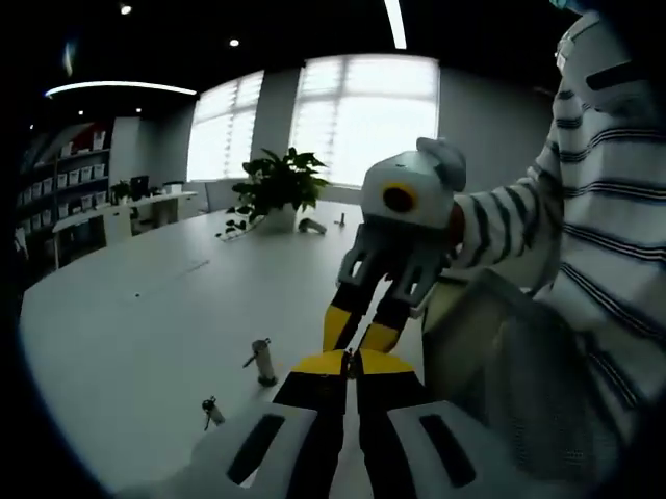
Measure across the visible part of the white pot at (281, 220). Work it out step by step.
Actual span ≈ 13.1 cm
Edges: (264, 218), (295, 218)
Span in pixels = 295 − 264 = 31 px
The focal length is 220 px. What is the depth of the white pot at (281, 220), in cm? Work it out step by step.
Depth = focal length × actual span ÷ span in pixels = 220 × 13.1 ÷ 31 = 93.0 cm
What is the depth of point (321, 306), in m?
0.422
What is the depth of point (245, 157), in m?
2.786
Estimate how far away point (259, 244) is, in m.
0.718
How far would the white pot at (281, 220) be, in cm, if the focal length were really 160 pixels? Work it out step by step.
Depth = focal length × actual span ÷ span in pixels = 160 × 13.1 ÷ 31 = 67.6 cm
